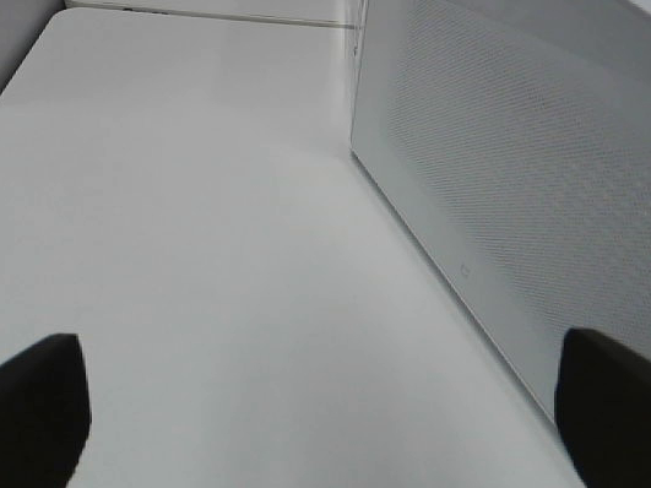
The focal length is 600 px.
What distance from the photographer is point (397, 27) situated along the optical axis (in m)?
0.414

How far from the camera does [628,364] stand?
103 millimetres

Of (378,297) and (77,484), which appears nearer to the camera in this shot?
(77,484)

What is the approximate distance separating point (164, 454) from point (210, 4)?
53.1 centimetres

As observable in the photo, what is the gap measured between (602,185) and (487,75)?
9.5 centimetres

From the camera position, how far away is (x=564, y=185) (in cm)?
31.4

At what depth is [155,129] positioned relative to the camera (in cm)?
56.1

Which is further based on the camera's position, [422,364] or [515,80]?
[422,364]

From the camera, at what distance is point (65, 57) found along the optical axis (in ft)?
2.054

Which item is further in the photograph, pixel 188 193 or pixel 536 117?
pixel 188 193

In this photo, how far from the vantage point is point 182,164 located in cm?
53.1

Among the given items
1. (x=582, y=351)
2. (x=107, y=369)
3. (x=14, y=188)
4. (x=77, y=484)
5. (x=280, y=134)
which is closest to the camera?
(x=582, y=351)

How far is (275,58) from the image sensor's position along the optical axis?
64.5 centimetres

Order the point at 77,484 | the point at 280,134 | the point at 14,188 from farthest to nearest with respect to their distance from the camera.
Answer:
the point at 280,134
the point at 14,188
the point at 77,484

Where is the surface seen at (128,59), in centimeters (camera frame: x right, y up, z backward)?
(-20.6, 19.3, -62.8)

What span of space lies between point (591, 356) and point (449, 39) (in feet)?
0.972

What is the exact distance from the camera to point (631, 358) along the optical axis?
0.104 meters

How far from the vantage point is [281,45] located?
66.0 centimetres

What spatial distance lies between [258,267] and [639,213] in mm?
270

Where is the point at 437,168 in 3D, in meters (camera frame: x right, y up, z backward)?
(0.078, 0.053, -0.423)

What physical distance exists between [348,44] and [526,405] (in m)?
0.435

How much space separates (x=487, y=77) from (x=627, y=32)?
0.098 metres

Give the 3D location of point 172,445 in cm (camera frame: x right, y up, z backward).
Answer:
(-9.2, -12.1, -37.3)
